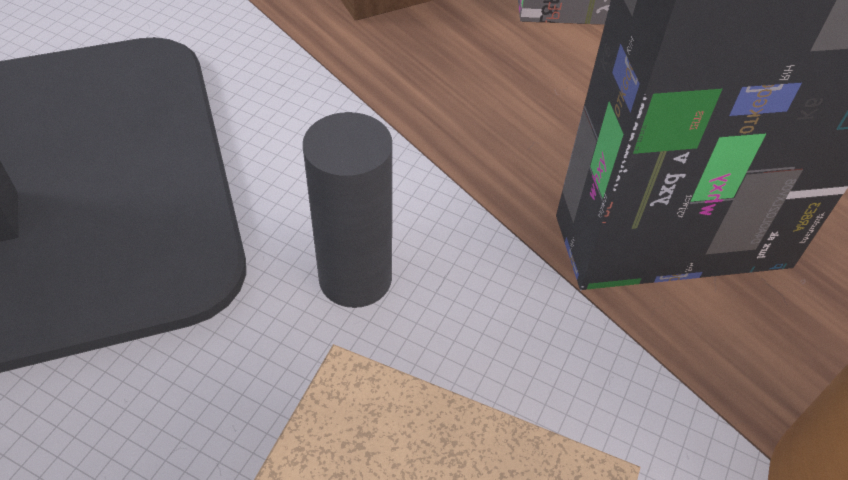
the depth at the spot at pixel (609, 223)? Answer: 280 millimetres
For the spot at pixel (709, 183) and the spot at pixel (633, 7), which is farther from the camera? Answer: The spot at pixel (709, 183)
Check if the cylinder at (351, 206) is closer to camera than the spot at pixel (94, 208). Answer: Yes
